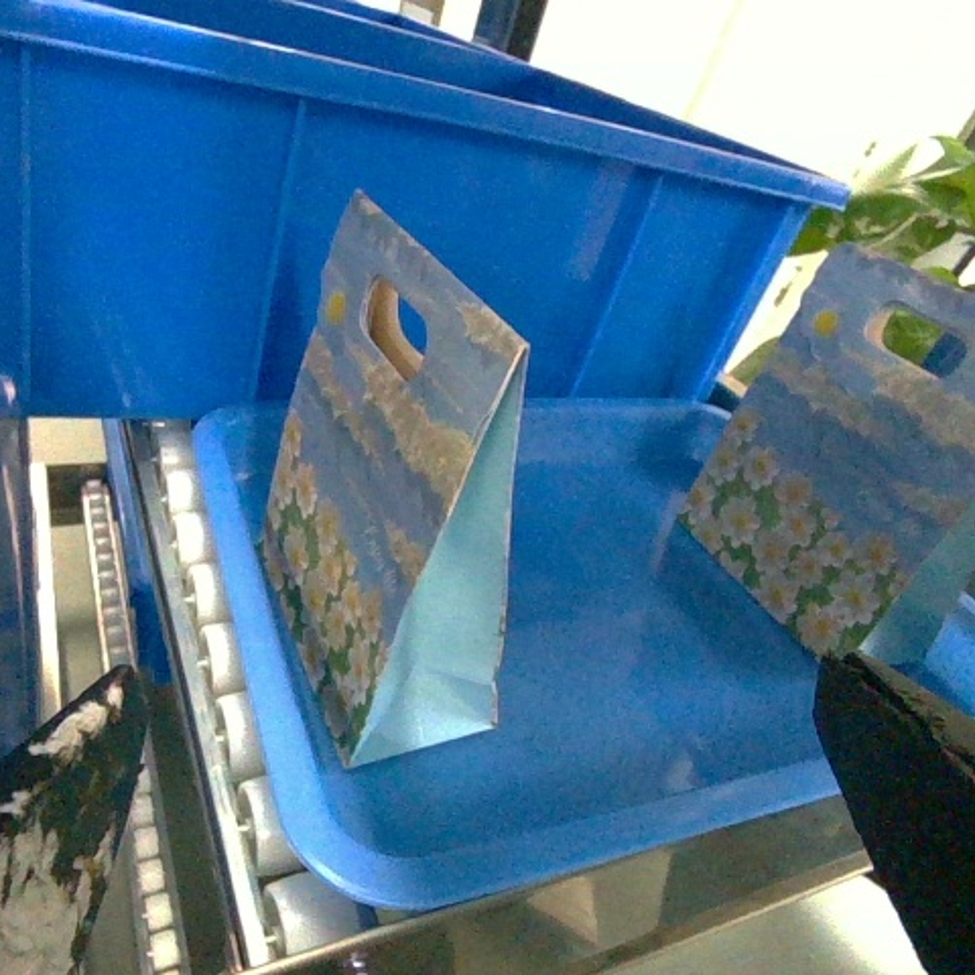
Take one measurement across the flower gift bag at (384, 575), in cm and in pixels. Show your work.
Real size ≈ 16.7 cm
Edge pixels: (368, 762), (414, 240)
Size in pixels = √((414 - 368)² + (762 - 240)²) = 524 px
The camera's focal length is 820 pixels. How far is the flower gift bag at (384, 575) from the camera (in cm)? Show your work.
Depth = focal length · real size / size in pixels = 820 · 16.7 / 524 = 26.1 cm
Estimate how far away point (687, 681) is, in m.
0.350
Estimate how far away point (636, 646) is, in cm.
36.4
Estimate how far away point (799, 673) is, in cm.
36.7
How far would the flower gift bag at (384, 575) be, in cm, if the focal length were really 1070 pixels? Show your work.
Depth = focal length · real size / size in pixels = 1070 · 16.7 / 524 = 34.1 cm
